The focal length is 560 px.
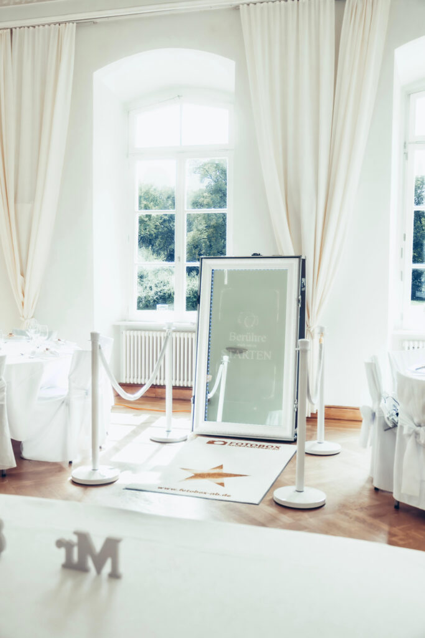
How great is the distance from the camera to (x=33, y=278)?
19.8 feet

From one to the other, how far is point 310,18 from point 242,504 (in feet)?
14.3

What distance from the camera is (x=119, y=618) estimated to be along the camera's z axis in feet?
1.95

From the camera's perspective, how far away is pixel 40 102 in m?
5.95

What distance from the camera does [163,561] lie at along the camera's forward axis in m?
0.63

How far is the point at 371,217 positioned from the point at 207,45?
2.37m

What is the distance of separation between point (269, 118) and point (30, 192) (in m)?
2.64

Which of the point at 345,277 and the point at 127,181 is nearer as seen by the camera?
the point at 345,277

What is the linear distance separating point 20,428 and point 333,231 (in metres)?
3.17

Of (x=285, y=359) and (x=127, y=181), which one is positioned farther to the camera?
(x=127, y=181)

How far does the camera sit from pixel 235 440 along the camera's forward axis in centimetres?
462

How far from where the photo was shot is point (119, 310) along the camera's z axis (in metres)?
6.62

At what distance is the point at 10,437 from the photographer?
12.2 ft

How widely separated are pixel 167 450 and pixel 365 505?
165 cm

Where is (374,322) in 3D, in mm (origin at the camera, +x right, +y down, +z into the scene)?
(1530, 32, 5289)

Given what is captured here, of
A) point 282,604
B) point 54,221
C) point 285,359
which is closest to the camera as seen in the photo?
point 282,604

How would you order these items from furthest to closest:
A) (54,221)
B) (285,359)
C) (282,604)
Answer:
(54,221), (285,359), (282,604)

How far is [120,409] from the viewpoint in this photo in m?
5.84

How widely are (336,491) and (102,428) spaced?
176 centimetres

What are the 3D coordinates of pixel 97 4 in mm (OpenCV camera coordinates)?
(-1183, -3234, 5773)

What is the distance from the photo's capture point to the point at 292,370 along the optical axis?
462 cm

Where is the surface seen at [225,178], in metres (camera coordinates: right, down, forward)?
(0.15, -1.60, 6.41)
